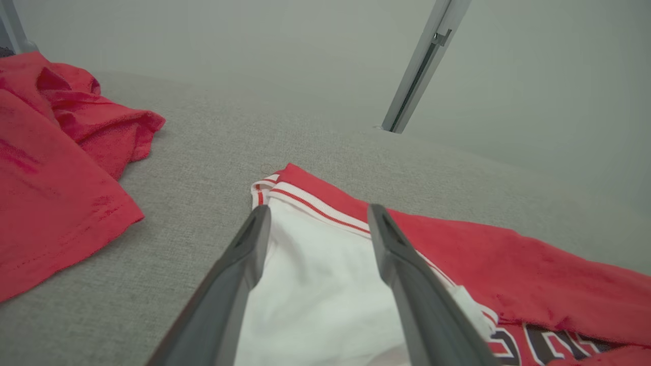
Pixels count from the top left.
Does pixel (228, 312) fall at a range of less than 8.8 cm from the camera?
Options: Yes | No
Yes
What distance separates pixel (473, 281) from the camera?
Options: 30.0 cm | 17.5 cm
17.5 cm
Guess how far pixel (69, 107) is from the lens.
Options: 5.3 cm | 9.6 cm | 17.4 cm
17.4 cm
Going by depth from the camera, is pixel (566, 29) the nearer one relative to pixel (429, 210)?
Options: No | Yes
No
What's the camera depth reading for pixel (121, 92)?
Options: 59.3 cm | 29.1 cm
29.1 cm
